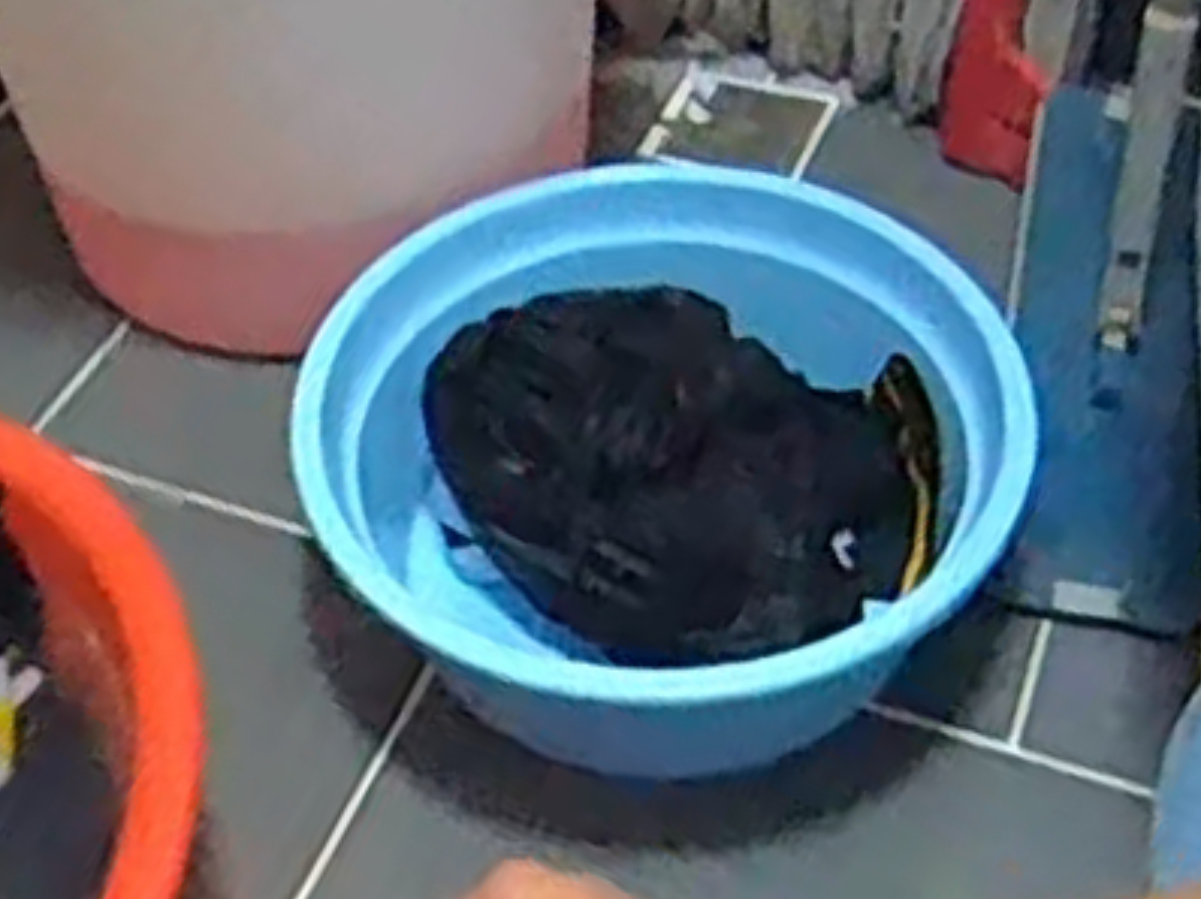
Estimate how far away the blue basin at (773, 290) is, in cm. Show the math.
Edge pixels: (288, 459), (1040, 459)
True size: about 39.7 cm
Size in the image = 1040 - 288 = 752 px
Focal length: about 1890 px
Depth = focal length * true size / size in the image = 1890 * 39.7 / 752 = 99.8 cm
